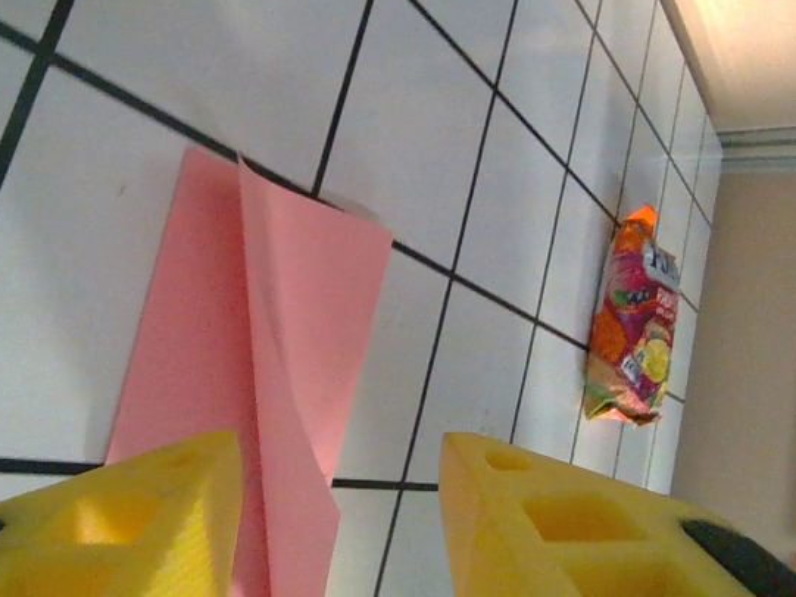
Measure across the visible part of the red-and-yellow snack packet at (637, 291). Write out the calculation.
True span ≈ 15.2 cm
Edge pixels: (620, 419), (649, 205)
Span in pixels = √((649 − 620)² + (419 − 205)²) = 216 px
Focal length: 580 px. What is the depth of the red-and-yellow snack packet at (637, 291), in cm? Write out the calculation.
Distance = focal length × true span / span in pixels = 580 × 15.2 / 216 = 40.8 cm
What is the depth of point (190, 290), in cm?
17.8
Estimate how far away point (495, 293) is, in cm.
31.2
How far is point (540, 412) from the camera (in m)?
0.36
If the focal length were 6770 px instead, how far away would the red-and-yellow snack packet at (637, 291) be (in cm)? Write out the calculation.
Distance = focal length × true span / span in pixels = 6770 × 15.2 / 216 = 476.4 cm
